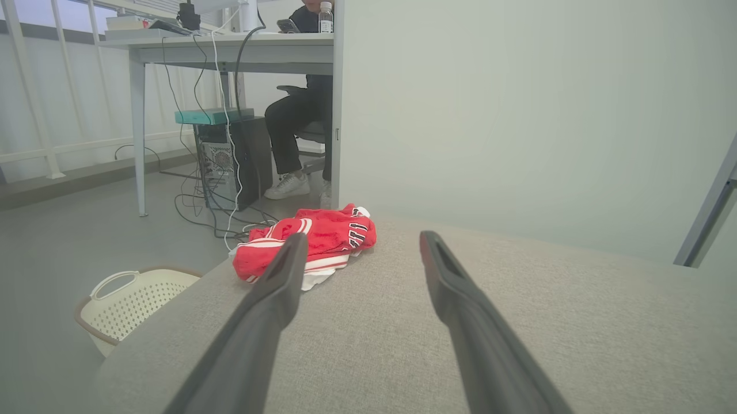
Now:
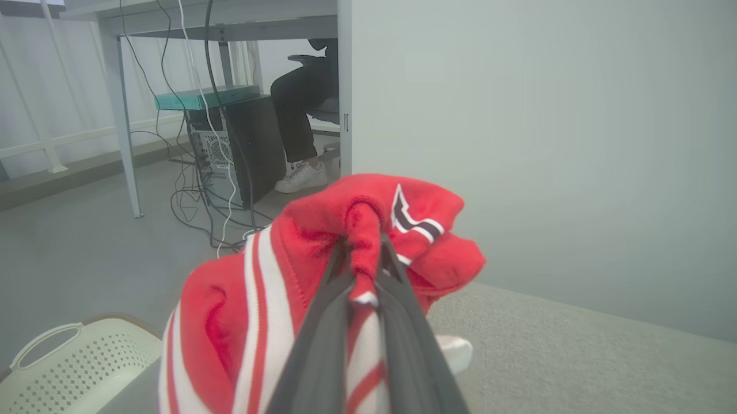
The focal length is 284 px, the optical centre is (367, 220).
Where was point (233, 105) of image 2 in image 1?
[236, 123]
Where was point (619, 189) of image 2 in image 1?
[507, 173]
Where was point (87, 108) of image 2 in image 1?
[87, 122]
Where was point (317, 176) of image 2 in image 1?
[301, 186]
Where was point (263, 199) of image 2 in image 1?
[255, 203]
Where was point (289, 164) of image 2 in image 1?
[277, 176]
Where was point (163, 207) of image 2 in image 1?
[163, 210]
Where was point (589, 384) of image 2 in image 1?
[464, 237]
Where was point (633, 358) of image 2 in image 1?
[489, 233]
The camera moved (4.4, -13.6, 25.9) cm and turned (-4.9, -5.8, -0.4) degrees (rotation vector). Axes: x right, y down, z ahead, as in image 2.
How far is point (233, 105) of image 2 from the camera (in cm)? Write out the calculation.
Match in image 1: (236, 123)
Lens distortion: small
Corrected for the turn = (236, 123) rotated by (4.9, 5.8, 0.4) degrees = (267, 99)
Shift in x = 267 - 233 = 34 px
Pixels from centre = 267 - 367 = -100 px
Depth = (focal length × move right - pixels from centre × move ahead) / shift = (284 × 4.4 - (-100) × 25.9) / 34 = (1249.6 - (-2590)) / 34 = 3839.6 / 34 = 112.9 cm
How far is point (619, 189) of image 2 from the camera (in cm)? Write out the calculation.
Match in image 1: (507, 173)
Lens distortion: too large to triangulate
Depth ≈ 44.8 cm
